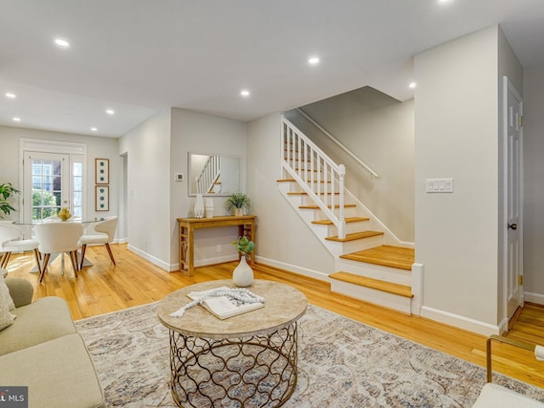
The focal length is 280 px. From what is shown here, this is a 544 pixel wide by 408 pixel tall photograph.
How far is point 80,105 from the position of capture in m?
4.24

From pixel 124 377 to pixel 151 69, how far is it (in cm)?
278

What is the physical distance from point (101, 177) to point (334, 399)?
673 centimetres

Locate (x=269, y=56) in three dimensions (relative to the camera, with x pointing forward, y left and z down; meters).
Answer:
(2.67, 0.03, -1.40)

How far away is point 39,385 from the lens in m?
0.98

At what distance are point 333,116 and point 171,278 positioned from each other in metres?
3.68

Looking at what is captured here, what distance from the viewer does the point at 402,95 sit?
3.68m

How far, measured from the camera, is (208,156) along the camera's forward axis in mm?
4582

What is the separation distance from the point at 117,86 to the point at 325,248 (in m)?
3.31

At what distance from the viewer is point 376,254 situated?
3547 millimetres

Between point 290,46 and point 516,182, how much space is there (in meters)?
2.49

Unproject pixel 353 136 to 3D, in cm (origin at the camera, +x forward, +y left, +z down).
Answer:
(459, -132, -110)

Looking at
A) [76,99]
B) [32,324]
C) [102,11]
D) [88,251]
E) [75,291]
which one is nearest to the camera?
[32,324]

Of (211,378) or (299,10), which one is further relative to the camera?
(299,10)

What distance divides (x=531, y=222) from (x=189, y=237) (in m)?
3.97

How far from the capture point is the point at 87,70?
2.91 metres

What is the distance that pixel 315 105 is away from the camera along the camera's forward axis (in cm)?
519

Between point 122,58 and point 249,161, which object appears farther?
point 249,161

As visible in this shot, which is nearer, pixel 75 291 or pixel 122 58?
pixel 122 58

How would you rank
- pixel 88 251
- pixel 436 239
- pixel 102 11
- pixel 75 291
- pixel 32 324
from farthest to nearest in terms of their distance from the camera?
pixel 88 251 → pixel 75 291 → pixel 436 239 → pixel 102 11 → pixel 32 324

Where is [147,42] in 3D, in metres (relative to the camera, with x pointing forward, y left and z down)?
(2.40, 1.07, -1.39)

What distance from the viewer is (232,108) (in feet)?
13.9

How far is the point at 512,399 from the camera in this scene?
3.34ft
